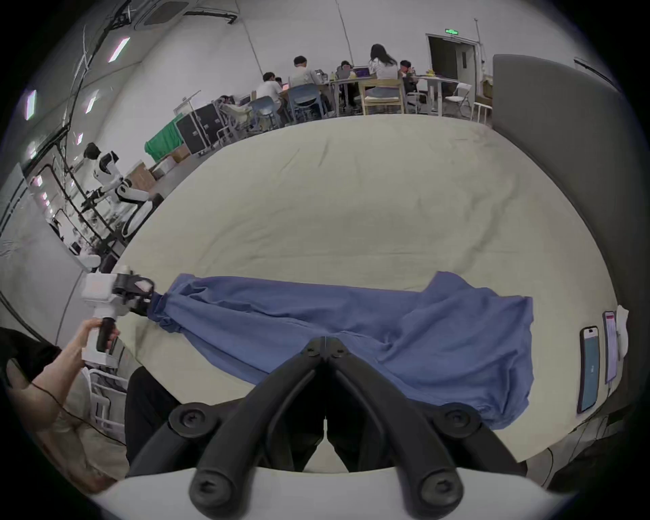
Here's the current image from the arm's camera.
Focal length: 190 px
How far apart, point to point, are the spot at pixel column 261, row 229 and the spot at pixel column 426, row 329?
(A) 4.3 inches
(B) 15.1 inches
(C) 28.2 inches
(D) 8.1 inches
B
Does the spot at pixel column 426, row 329 lie farther from the camera than the spot at pixel column 319, row 101?
(A) Yes
(B) No
B
Quick sanity check: the spot at pixel column 373, row 150 more than 10 inches out from the camera?
(A) Yes
(B) No
A
